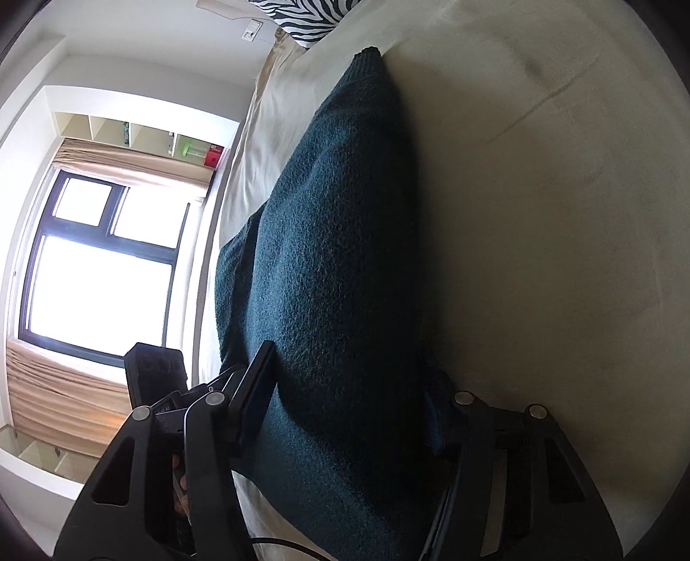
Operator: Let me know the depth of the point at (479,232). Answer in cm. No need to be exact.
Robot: I'd say 10 cm.
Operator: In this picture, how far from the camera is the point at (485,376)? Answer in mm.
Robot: Approximately 87 mm.
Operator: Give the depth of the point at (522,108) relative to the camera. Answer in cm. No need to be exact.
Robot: Estimated at 8 cm.
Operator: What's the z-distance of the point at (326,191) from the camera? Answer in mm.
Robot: Depth: 117 mm.
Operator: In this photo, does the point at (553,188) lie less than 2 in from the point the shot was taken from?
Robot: No.
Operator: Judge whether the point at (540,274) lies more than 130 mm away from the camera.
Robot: No.
